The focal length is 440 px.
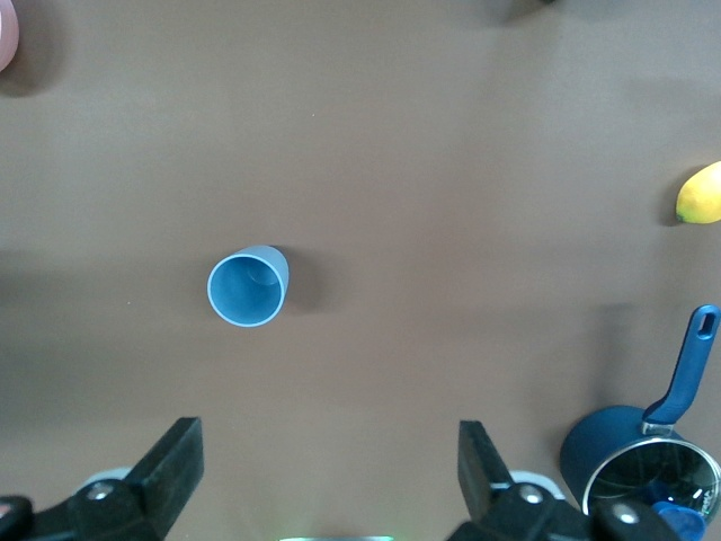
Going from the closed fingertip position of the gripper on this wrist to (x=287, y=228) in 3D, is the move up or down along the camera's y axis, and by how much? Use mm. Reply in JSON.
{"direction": "up", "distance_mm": 114}

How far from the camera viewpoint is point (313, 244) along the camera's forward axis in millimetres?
543

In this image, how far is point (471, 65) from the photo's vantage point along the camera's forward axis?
48.9 centimetres

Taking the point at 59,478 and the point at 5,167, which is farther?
the point at 59,478

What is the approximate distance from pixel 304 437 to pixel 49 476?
38.4 centimetres

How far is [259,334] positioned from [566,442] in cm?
45.3

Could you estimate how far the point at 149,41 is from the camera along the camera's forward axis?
483 mm

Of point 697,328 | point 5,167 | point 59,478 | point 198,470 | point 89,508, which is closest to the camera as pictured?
point 89,508

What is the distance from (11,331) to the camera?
1.884ft

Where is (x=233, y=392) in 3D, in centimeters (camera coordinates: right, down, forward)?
(-17.8, 16.5, 59.7)

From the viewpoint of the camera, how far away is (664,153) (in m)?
0.512

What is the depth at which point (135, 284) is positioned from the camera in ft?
1.827

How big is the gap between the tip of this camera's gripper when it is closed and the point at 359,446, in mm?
492

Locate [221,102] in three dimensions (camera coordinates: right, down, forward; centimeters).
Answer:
(-16.3, -19.6, 49.9)

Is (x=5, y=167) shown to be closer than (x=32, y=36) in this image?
No

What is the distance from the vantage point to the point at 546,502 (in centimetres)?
10.1

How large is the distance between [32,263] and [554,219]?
2.162 ft

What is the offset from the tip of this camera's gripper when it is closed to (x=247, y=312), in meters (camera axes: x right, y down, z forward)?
(-0.118, -0.015, 0.319)

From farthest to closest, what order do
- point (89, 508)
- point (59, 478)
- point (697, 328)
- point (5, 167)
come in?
point (59, 478) > point (5, 167) > point (697, 328) > point (89, 508)

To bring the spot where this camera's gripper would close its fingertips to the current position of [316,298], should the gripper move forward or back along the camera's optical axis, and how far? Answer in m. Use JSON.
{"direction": "forward", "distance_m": 0.397}

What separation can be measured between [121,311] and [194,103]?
0.283 meters

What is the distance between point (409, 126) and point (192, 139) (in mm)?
255

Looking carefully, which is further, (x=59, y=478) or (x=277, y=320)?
(x=59, y=478)

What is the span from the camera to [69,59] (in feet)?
1.601

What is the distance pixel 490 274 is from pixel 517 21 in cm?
28.9

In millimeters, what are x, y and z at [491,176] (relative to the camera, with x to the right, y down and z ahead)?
(153, -115, 520)

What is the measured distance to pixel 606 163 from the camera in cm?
51.6
